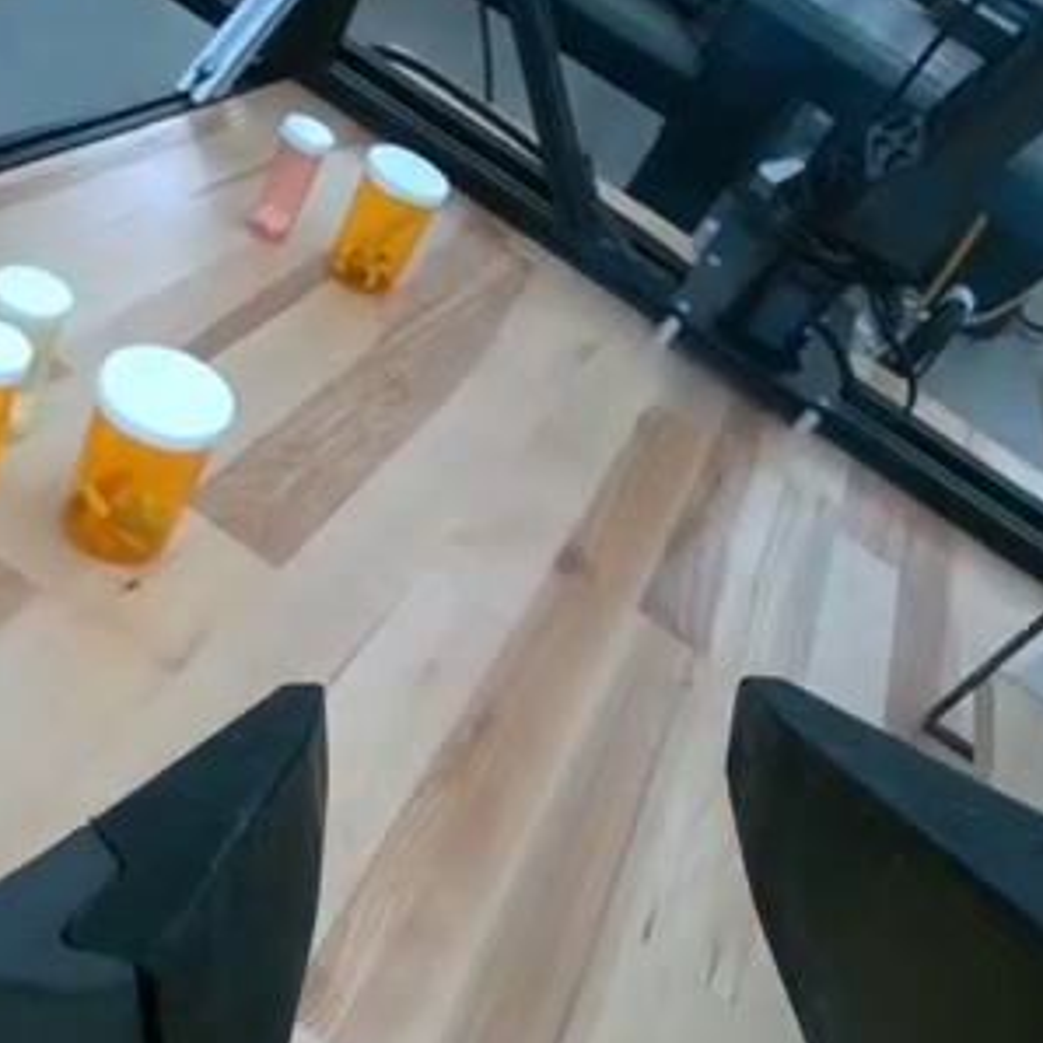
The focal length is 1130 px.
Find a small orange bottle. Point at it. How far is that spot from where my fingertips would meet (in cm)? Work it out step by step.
Where the fingertips would meet: pixel (537, 729), depth ≈ 10.9 cm
Small orange bottle: pixel (159, 421), depth ≈ 36.0 cm
Forward = object depth − fingertip depth = 36.0 − 10.9 = 25.1 cm
Right of the fingertips ≈ -9.6 cm
Down from the fingertips ≈ -5.6 cm
Total distance = √(forward² + right² + down²) = √(25.1² + (-9.6)² + (-5.6)²) = 27.5 cm
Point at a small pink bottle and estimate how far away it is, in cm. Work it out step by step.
Location: (309, 141)
Opposite edges: (259, 231), (315, 119)
Size in pixels = √((315 − 259)² + (231 − 119)²) = 125 px
True size ≈ 6.5 cm
Depth = focal length × true size ÷ size in pixels = 1130 × 6.5 ÷ 125 = 58.8 cm
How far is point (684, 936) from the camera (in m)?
0.398
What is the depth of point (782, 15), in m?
0.997
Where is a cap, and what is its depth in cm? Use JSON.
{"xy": [407, 180], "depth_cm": 57.9}
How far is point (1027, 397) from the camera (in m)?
3.355
